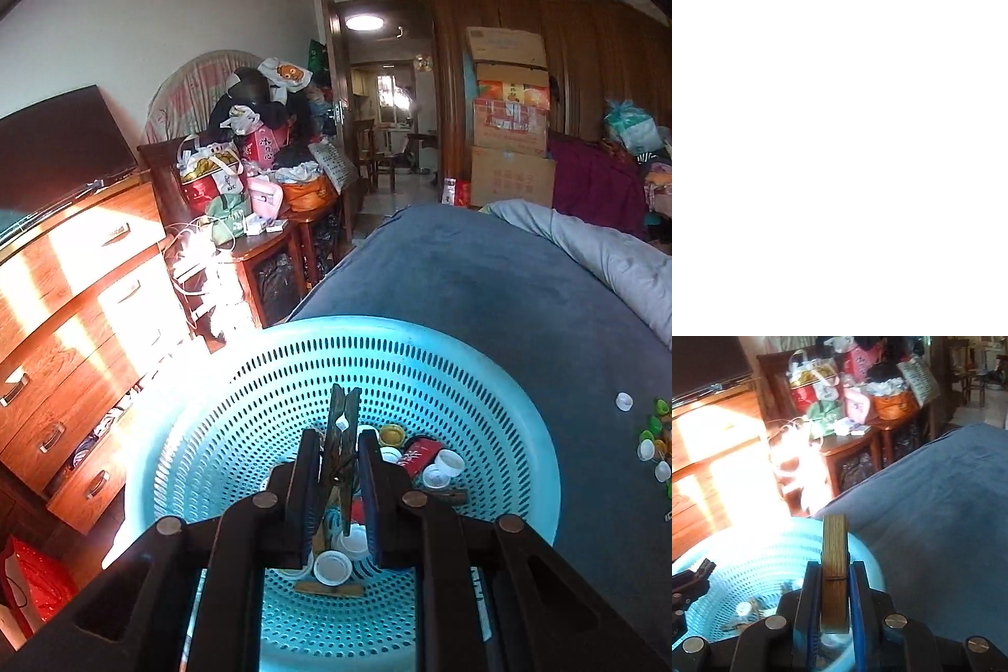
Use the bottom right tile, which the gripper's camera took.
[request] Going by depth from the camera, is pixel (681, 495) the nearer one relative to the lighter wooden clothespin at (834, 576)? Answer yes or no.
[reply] No
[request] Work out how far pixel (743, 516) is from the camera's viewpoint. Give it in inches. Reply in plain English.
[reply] The estimated depth of pixel (743, 516) from the camera is 48.6in.
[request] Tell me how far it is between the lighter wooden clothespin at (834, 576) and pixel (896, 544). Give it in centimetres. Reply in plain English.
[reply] The distance of the lighter wooden clothespin at (834, 576) from pixel (896, 544) is about 47.2cm.
